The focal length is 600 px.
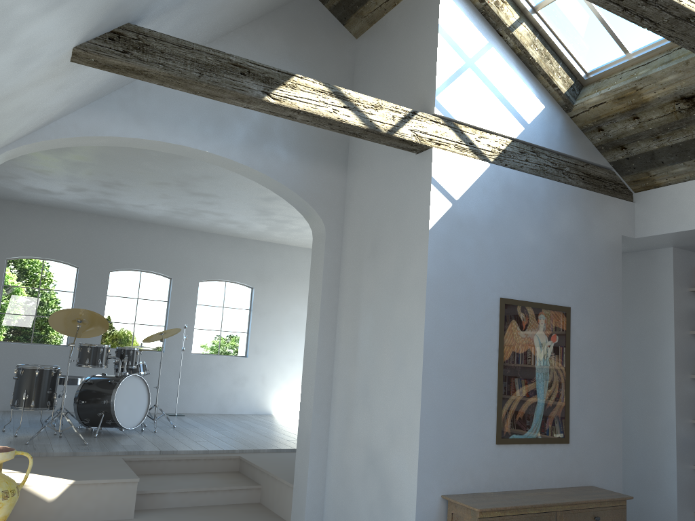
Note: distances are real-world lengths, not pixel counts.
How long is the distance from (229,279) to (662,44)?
7405mm

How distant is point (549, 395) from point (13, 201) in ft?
25.5

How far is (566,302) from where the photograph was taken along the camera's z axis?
4.77 metres

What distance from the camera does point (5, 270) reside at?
861 centimetres

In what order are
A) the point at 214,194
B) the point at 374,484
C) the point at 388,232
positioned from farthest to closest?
1. the point at 214,194
2. the point at 388,232
3. the point at 374,484

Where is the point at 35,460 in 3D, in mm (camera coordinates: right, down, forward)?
(-2778, 1786, 5361)

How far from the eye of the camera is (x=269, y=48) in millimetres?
5145

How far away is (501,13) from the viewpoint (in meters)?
4.60

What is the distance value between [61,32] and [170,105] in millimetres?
1766

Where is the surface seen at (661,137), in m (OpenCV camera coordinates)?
(2.45, -0.96, 4.70)

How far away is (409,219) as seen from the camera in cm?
441

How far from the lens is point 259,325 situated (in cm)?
1028

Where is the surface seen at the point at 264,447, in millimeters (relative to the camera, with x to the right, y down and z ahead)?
(-930, 2092, 6734)

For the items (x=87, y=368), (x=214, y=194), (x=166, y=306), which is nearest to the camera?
(x=214, y=194)

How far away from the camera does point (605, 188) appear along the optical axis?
5.17 m

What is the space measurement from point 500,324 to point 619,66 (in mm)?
2216

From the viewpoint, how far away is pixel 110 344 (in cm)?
919

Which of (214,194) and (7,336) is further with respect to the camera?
(7,336)

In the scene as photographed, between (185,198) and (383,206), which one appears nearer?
(383,206)

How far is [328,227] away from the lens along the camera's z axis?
525cm

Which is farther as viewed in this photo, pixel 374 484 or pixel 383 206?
pixel 383 206

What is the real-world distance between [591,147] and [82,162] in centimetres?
512

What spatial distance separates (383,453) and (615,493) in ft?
5.79
